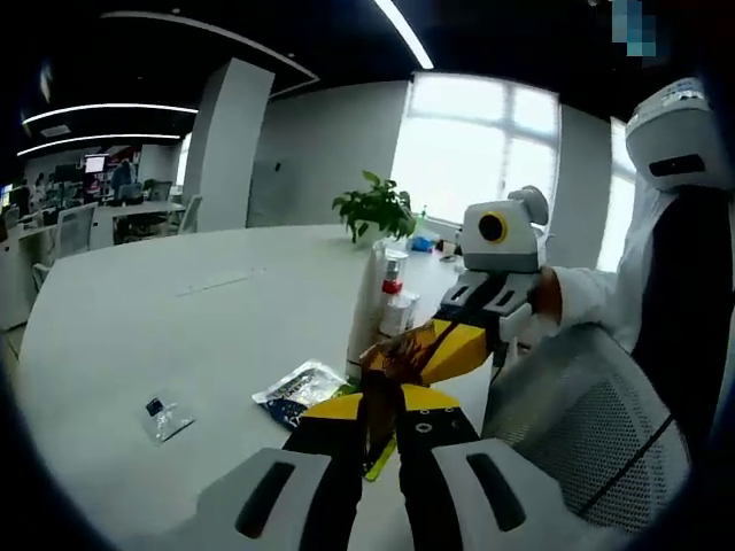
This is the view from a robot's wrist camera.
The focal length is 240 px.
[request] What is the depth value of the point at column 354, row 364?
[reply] Relative to the camera, the point at column 354, row 364 sits at a depth of 0.29 m.
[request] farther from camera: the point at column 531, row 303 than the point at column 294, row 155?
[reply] no
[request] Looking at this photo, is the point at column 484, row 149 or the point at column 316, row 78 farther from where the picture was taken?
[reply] Comparing how far the point at column 484, row 149 and the point at column 316, row 78 are from the camera, the farther is the point at column 316, row 78.
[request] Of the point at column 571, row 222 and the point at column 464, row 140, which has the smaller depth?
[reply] Of the point at column 571, row 222 and the point at column 464, row 140, the shallower in depth is the point at column 571, row 222.
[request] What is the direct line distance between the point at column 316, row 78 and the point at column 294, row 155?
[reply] The distance of the point at column 316, row 78 from the point at column 294, row 155 is about 1.25 m.
